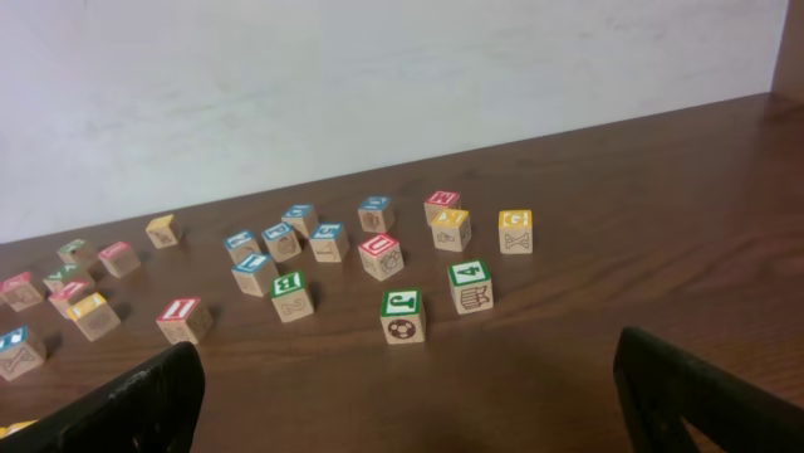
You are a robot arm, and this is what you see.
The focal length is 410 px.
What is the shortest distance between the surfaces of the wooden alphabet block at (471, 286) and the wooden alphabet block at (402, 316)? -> 0.024 metres
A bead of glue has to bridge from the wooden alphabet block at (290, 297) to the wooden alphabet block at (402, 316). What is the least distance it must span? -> 0.076 metres
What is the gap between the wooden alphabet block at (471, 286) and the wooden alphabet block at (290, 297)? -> 0.124 metres
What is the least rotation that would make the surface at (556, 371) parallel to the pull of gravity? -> 90 degrees
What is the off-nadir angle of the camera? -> 59 degrees
